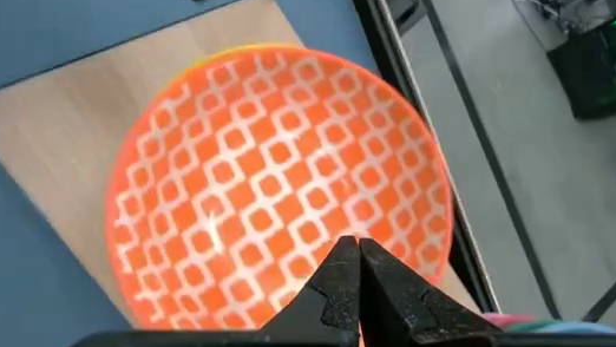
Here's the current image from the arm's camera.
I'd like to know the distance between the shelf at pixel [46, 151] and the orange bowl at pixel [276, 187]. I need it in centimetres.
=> around 12.0 cm
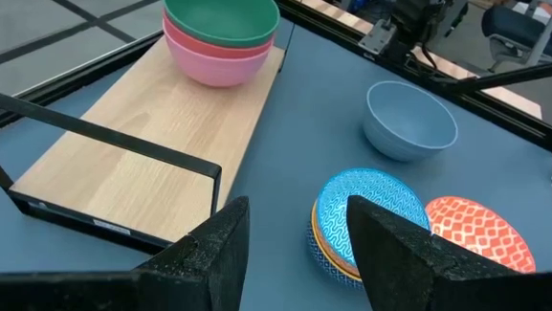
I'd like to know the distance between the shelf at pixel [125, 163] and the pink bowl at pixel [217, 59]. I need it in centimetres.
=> around 16.3 cm
